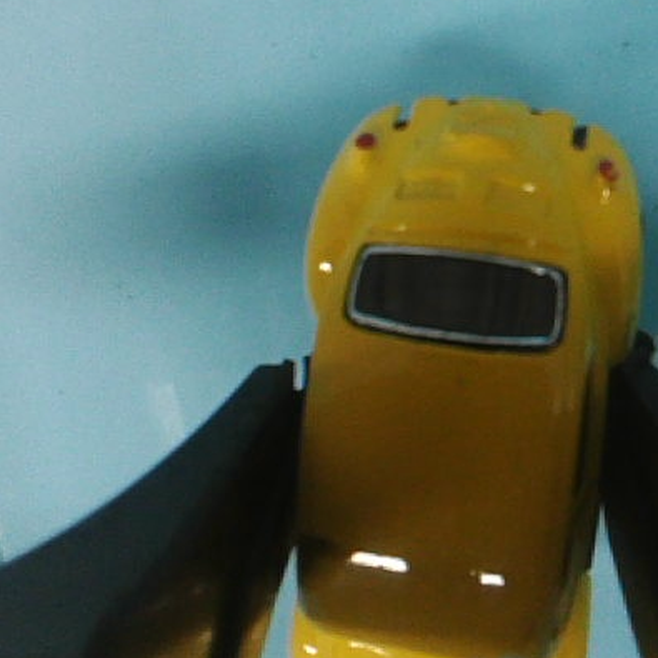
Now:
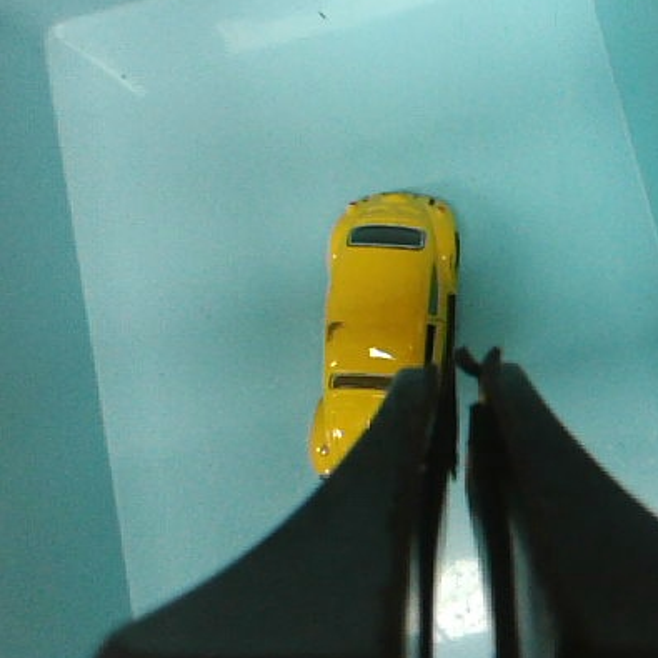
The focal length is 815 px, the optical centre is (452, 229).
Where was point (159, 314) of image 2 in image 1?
[54, 279]
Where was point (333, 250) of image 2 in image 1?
moved
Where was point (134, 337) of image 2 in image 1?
[16, 317]
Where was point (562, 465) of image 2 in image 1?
on the gripper
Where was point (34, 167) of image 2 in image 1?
out of view
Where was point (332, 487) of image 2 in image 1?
on the gripper
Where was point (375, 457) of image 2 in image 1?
on the gripper
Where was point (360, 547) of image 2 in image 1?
on the gripper
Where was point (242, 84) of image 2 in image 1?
out of view
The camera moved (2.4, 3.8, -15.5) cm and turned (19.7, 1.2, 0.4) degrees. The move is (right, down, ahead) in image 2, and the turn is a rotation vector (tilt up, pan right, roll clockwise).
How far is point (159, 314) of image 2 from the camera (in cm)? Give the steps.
Match in image 1: (54, 279)
Lens distortion: small
Without the rotation = (54, 279) rotated by (-19.7, -1.2, -0.4) degrees = (-2, 584)
Parallax in y = 584 - 314 = 270 px
Pixels from centre = 584 - 229 = 355 px
Depth = (focal length · move down - pixels from centre · move ahead) / parallax = (815 · 3.8 - 355 · (-15.5)) / 270 = (3097 - (-5502.5)) / 270 = 8599.5 / 270 = 31.9 cm
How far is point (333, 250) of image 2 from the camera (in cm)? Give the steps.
Match in image 1: it moved, so can't triangulate
Depth ≈ 28.5 cm
